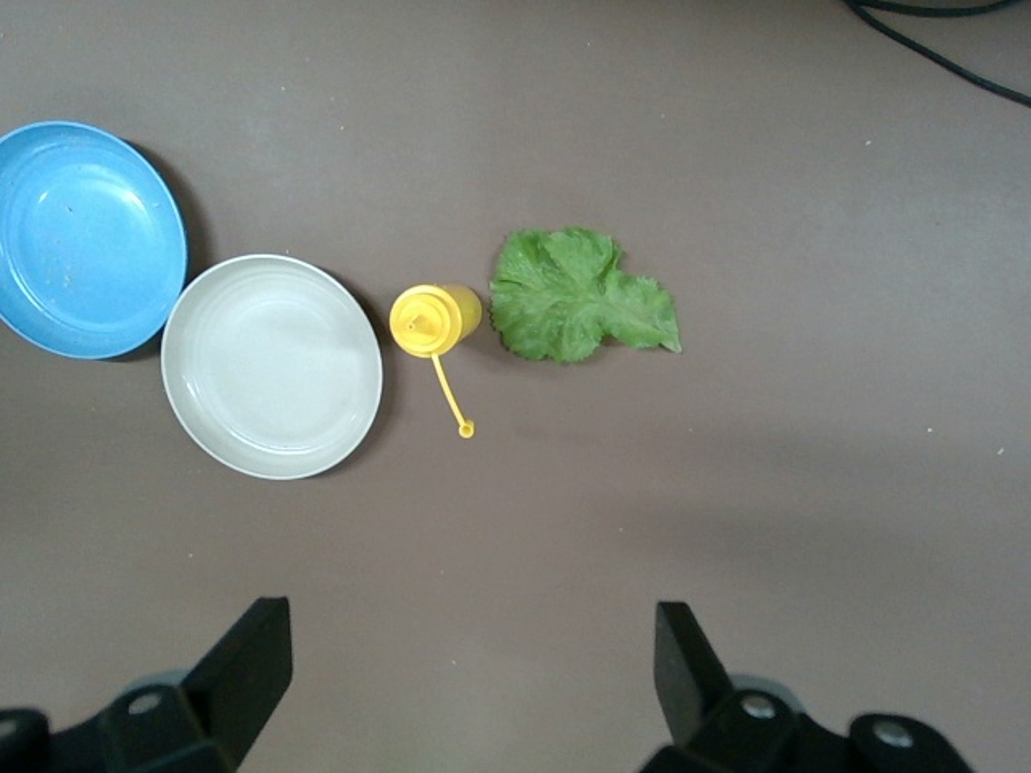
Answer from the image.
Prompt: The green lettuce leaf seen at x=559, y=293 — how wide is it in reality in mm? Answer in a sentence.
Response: From the image, the width of the green lettuce leaf seen at x=559, y=293 is estimated at 103 millimeters.

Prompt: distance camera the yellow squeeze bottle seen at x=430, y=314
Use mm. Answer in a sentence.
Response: The yellow squeeze bottle seen at x=430, y=314 has a depth from the camera of 390 millimeters.

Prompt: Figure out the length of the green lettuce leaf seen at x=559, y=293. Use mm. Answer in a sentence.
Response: Physically, the green lettuce leaf seen at x=559, y=293 is about 145 millimeters in length.

